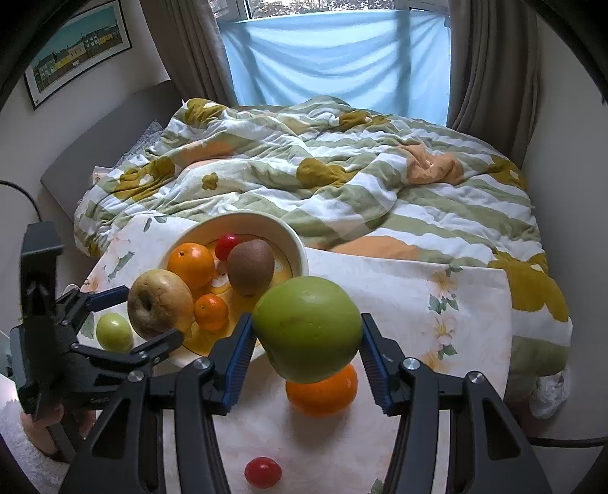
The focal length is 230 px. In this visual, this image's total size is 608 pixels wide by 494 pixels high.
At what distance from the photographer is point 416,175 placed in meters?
0.590

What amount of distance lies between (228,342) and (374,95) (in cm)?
140.6

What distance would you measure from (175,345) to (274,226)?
17.2 centimetres

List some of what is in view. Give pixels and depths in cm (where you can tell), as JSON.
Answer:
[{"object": "kiwi", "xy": [251, 268], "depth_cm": 22.5}, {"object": "green apple", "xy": [308, 329], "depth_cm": 8.8}, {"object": "small green fruit", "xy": [114, 333], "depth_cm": 20.3}, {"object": "red tomato", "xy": [263, 472]}]

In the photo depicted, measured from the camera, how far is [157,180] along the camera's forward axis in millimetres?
844

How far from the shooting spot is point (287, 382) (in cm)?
16.8

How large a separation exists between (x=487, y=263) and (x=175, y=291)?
503mm

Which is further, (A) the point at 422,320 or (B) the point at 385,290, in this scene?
(B) the point at 385,290

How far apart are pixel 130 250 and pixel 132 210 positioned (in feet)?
1.953

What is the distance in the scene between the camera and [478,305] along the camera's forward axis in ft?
0.653

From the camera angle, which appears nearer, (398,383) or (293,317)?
(398,383)

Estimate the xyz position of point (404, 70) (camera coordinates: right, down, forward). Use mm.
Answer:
(527, -1001, 843)

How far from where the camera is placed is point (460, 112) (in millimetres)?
781

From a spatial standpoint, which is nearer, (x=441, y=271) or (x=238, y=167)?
(x=441, y=271)

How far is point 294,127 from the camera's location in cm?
82.6

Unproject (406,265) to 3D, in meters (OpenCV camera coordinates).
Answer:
(0.121, 0.007, 0.260)

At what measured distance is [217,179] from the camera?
0.691 m

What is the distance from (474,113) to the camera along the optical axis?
730 mm
